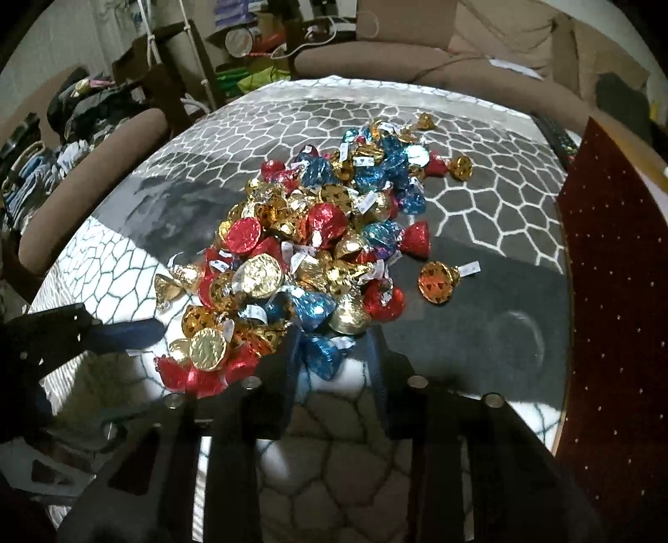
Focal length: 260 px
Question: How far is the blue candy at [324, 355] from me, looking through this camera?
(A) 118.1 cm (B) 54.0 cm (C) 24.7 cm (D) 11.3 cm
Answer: D

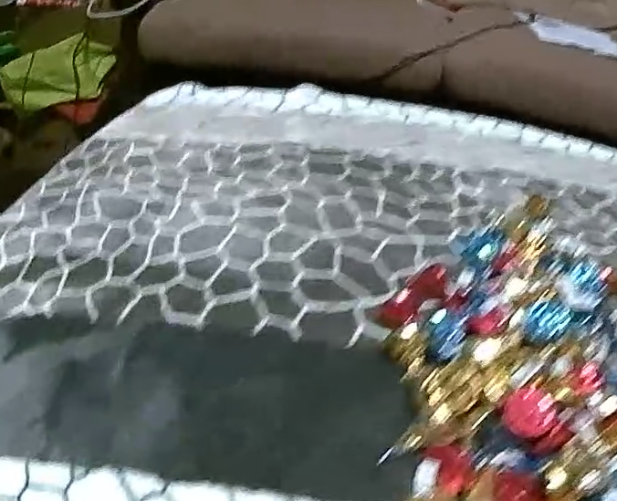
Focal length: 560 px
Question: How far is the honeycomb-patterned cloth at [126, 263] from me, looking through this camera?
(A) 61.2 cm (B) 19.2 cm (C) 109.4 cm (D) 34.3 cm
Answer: D

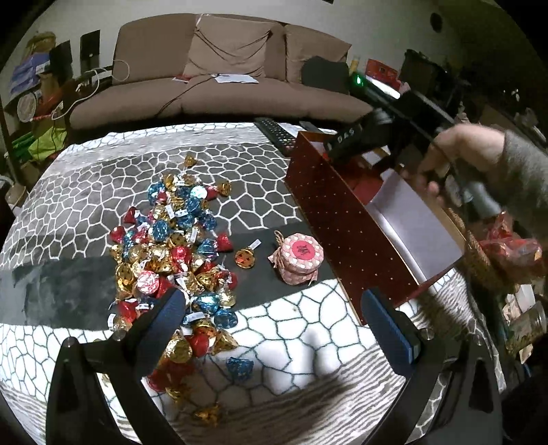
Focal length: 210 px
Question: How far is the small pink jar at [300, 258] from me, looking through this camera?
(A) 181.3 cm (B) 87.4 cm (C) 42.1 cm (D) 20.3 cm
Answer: D

